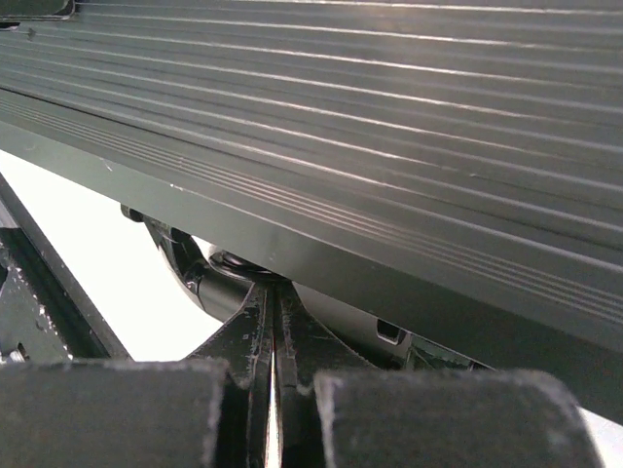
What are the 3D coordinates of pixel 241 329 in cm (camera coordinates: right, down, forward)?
(-1.6, 2.1, 9.2)

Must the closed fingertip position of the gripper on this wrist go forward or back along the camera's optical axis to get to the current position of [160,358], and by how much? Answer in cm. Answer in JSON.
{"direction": "forward", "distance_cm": 8.2}

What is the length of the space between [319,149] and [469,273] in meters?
0.048

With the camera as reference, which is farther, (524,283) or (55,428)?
(524,283)

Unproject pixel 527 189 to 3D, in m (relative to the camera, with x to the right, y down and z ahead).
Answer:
(0.048, -0.010, 0.097)

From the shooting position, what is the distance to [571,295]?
0.311 ft

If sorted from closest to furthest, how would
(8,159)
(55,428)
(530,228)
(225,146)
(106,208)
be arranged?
(55,428) < (530,228) < (225,146) < (106,208) < (8,159)

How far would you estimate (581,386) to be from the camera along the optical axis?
9.5 cm

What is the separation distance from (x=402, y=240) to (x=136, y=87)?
0.097 meters

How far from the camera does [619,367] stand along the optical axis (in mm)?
92

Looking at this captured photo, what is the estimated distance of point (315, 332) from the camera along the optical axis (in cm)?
9.2

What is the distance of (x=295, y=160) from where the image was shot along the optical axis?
0.115 m

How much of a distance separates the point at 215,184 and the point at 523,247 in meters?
0.083

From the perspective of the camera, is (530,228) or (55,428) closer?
(55,428)

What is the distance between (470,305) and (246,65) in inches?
3.43

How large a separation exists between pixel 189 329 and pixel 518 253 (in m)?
0.172

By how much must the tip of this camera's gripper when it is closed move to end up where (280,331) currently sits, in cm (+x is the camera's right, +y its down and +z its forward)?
(0.6, 0.5, -5.5)

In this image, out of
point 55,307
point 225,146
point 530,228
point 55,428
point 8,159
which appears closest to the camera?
point 55,428

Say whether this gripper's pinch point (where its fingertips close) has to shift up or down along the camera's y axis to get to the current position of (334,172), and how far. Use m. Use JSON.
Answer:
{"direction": "up", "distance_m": 0.033}

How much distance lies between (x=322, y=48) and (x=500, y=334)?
83 mm

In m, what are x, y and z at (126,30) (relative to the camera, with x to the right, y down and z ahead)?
(-0.061, -0.067, 0.133)

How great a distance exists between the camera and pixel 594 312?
93 mm

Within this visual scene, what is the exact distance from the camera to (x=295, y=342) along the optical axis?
86 mm

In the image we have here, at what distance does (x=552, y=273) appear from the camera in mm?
96

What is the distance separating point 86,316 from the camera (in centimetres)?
28.4

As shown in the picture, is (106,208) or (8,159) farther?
(8,159)

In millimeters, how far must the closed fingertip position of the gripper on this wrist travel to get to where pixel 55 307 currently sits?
222
